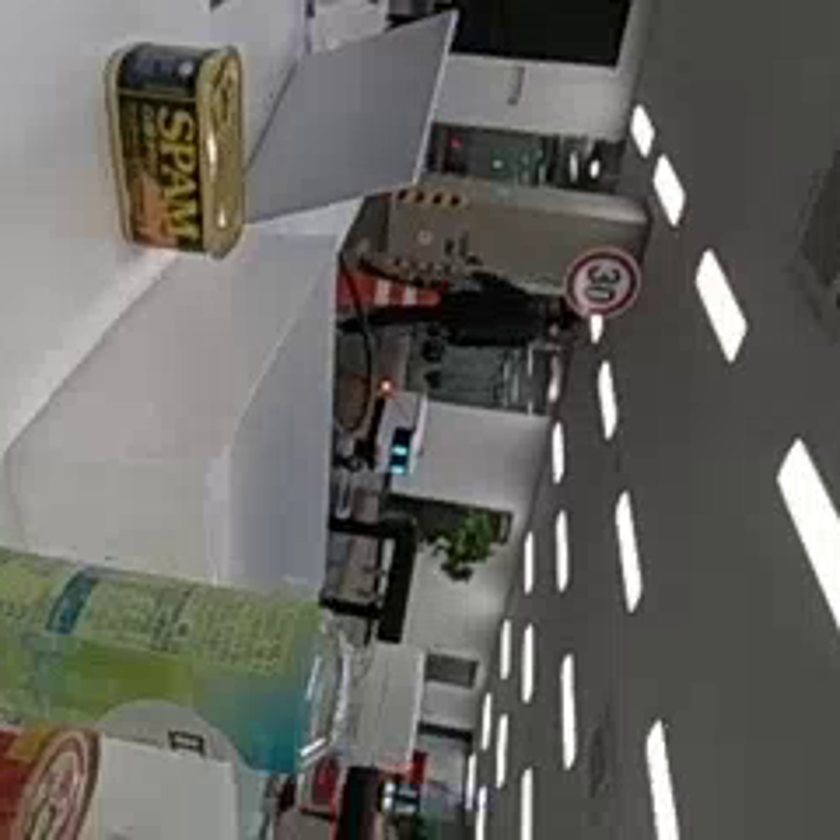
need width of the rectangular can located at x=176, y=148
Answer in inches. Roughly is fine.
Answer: About 3 inches
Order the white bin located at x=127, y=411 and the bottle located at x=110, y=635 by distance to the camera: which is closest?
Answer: The bottle
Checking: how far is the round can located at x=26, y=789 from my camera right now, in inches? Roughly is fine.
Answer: About 12 inches
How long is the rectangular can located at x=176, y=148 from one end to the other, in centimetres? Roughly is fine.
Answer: About 9 centimetres
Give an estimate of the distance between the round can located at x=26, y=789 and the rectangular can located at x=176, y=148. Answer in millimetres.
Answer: About 288 millimetres
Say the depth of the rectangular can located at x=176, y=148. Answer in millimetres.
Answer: About 355 millimetres
